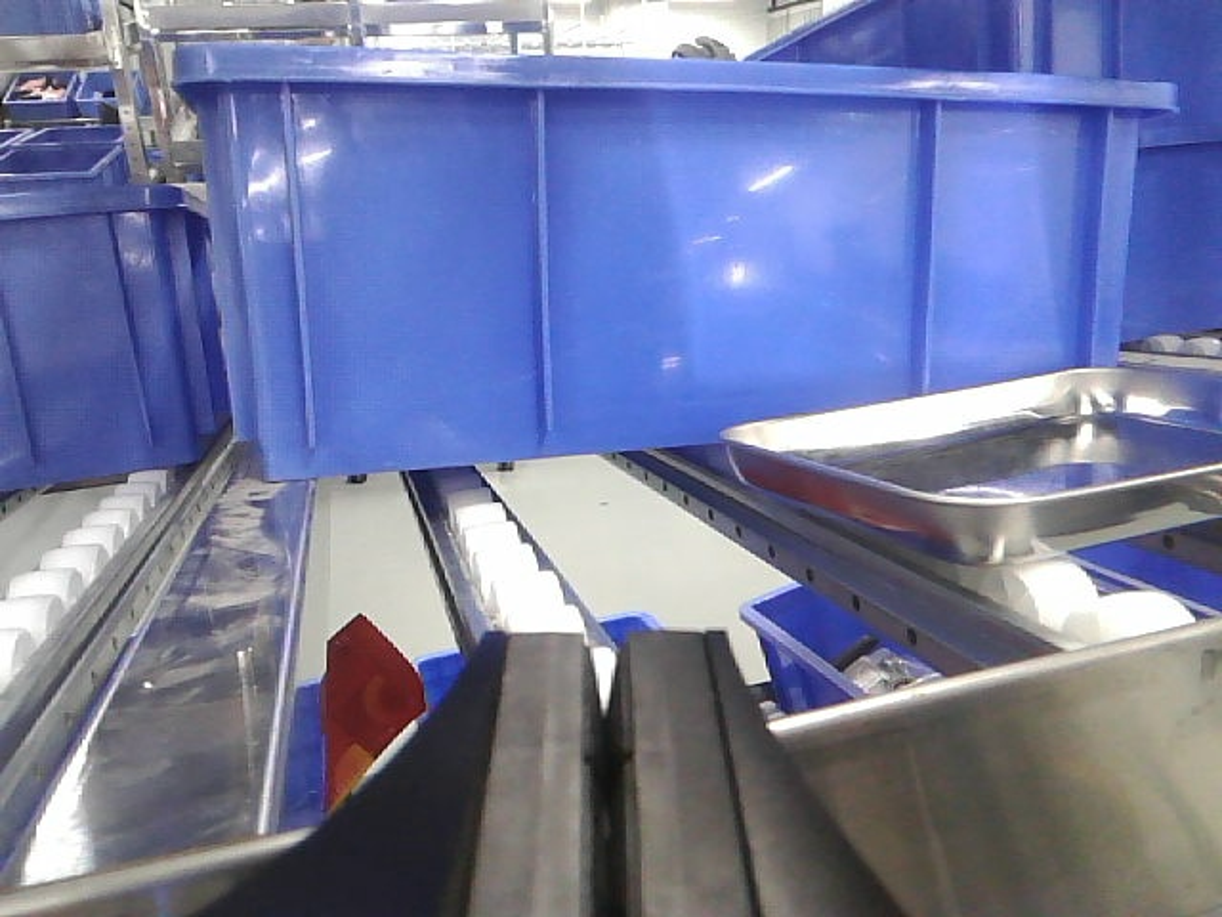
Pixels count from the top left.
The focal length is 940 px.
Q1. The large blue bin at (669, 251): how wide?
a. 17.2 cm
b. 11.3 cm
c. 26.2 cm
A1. a.

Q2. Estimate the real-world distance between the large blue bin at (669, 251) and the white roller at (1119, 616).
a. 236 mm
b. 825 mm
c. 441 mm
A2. a.

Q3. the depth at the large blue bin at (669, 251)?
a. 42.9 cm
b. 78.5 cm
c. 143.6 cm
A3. a.

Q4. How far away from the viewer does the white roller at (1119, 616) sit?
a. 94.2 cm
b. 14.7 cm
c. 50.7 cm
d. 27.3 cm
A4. d.

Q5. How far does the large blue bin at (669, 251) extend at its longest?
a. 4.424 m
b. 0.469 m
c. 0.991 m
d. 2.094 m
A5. b.

